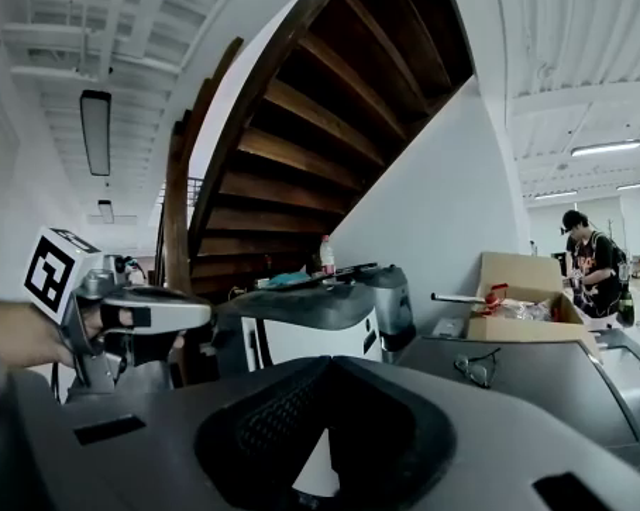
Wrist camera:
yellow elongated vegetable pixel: No yellow elongated vegetable visible.
open cardboard box (x, y): 530,296
Euclidean distance pixel 440,345 to pixel 251,327: 67.5 centimeters.
estimated depth of pixel 322,166: 140.2 centimeters.
